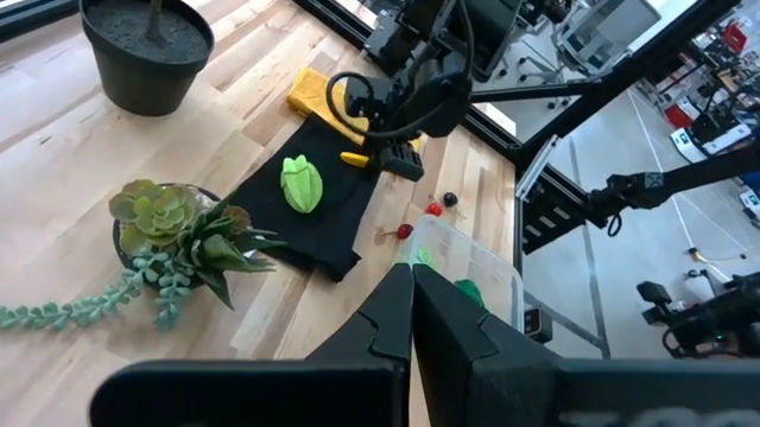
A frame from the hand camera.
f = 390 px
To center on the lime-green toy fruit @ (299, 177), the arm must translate left.
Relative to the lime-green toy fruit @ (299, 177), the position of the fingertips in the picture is lower.
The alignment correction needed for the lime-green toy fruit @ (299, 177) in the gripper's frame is 4.5 inches left and 2.4 inches down.
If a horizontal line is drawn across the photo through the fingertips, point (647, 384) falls below it.
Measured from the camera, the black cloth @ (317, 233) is 18.8 inches away.
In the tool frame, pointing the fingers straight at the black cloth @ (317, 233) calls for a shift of 3.6 inches left and 5.0 inches down.
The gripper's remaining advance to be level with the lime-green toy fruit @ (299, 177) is 14.4 inches.
